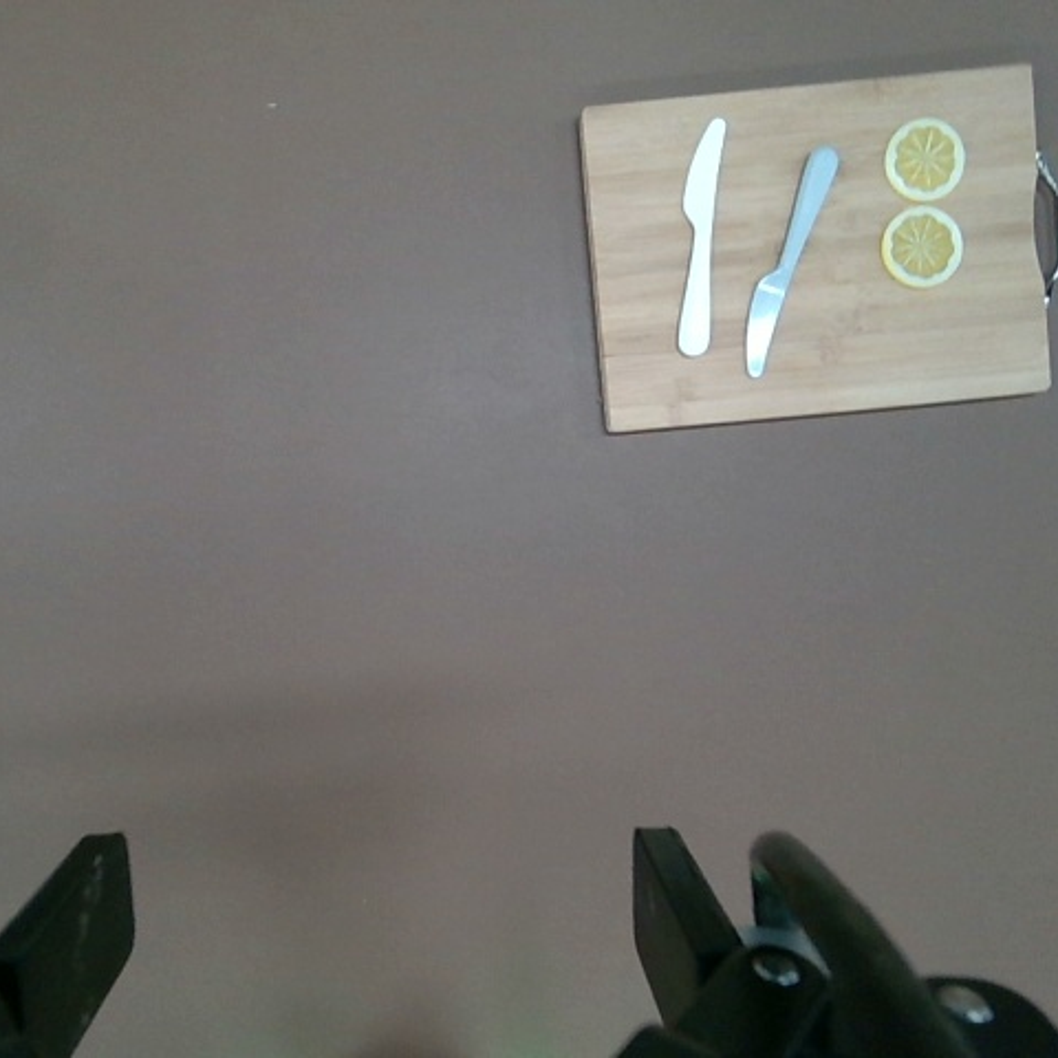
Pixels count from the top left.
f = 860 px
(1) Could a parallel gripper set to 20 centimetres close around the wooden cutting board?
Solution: no
